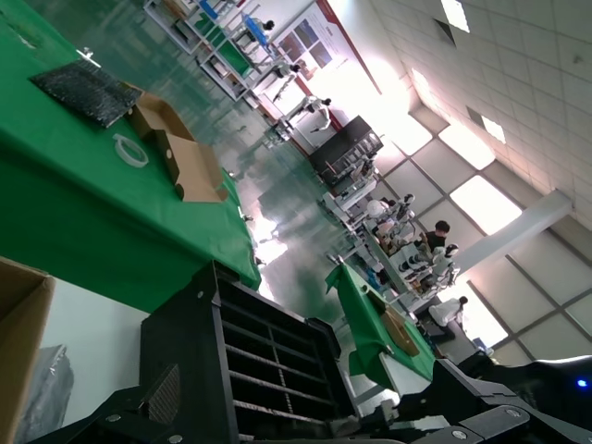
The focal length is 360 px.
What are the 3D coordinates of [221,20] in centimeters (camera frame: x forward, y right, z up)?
(660.6, -132.1, 366.3)

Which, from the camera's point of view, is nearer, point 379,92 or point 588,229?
point 588,229

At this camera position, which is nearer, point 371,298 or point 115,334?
point 115,334

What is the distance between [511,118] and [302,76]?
14.024ft

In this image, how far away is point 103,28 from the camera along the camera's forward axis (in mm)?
4172

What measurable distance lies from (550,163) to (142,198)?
284.26 inches

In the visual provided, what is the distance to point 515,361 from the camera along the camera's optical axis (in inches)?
262.21

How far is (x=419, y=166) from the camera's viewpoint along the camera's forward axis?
8.74m

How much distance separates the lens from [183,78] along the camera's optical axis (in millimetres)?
5447

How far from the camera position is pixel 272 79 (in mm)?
7649

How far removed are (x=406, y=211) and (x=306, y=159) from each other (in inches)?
131.77

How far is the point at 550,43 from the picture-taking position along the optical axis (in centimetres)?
421.2

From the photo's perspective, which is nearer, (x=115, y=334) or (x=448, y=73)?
(x=115, y=334)

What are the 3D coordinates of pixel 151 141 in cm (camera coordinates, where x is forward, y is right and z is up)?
(103.4, -40.7, 22.4)

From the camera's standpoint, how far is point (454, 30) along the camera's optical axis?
5786 mm

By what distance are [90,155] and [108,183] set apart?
7.5 centimetres

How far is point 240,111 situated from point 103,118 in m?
6.44

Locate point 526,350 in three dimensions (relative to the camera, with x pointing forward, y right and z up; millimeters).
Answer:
(6636, 4311, -2397)

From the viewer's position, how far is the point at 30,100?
0.73m

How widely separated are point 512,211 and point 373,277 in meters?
3.57

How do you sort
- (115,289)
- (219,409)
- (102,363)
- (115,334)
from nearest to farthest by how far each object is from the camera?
1. (219,409)
2. (102,363)
3. (115,334)
4. (115,289)

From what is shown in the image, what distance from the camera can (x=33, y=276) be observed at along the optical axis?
29.2 centimetres

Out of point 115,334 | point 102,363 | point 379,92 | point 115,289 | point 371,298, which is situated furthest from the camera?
point 379,92
